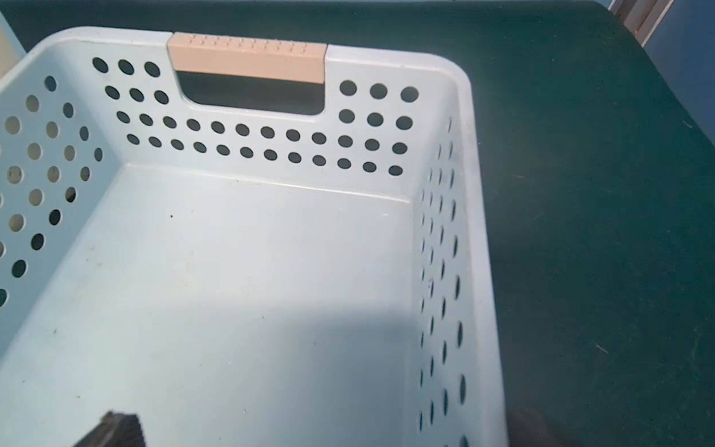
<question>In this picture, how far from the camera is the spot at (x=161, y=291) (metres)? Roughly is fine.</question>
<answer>0.19 m</answer>
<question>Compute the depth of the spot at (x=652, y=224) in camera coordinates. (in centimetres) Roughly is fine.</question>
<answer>25 cm</answer>
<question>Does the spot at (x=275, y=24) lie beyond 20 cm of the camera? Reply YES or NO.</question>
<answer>YES</answer>
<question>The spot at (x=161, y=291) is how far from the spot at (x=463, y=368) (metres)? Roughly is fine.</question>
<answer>0.16 m</answer>
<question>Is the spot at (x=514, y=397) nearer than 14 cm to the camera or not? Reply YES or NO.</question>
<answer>NO</answer>
